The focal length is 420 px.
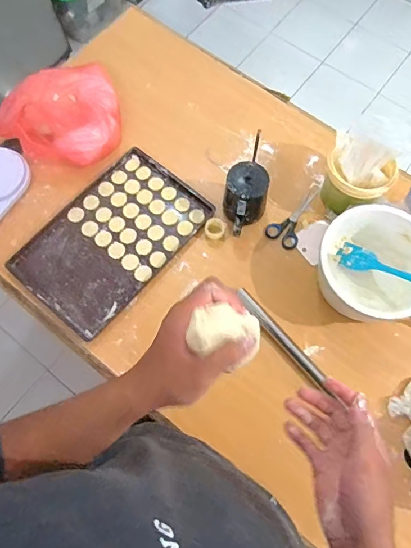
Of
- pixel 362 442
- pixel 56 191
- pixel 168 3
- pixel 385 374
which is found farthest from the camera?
pixel 168 3

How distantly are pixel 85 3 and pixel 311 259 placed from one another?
5.881 feet

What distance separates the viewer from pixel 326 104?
1.902 metres

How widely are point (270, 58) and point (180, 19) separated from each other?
0.572m

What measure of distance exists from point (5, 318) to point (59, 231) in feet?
2.956

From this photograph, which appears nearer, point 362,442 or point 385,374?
point 362,442

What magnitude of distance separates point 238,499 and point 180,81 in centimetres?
89.5

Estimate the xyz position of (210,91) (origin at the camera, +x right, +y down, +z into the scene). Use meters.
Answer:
(0.012, -0.435, 0.995)

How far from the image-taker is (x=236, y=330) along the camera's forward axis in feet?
1.176

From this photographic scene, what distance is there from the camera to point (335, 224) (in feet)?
2.470

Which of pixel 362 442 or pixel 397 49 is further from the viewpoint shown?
pixel 397 49

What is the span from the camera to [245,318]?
0.370 m

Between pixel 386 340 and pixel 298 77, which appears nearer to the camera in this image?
pixel 386 340

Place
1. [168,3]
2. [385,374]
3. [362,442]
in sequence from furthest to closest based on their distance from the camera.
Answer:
1. [168,3]
2. [385,374]
3. [362,442]

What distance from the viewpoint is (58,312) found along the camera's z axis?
81.5 centimetres

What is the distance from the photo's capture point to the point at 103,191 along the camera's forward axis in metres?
0.905

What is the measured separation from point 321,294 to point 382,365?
172 mm

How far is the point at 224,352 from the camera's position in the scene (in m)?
0.360

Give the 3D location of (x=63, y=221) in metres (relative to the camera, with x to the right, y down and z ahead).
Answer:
(-0.294, -0.110, 0.877)

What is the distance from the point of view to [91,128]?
0.878m

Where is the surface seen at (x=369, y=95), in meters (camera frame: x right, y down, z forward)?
(0.770, -0.841, 1.941)

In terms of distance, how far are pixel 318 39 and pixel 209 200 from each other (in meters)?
1.644

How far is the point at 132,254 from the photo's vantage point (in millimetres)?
857
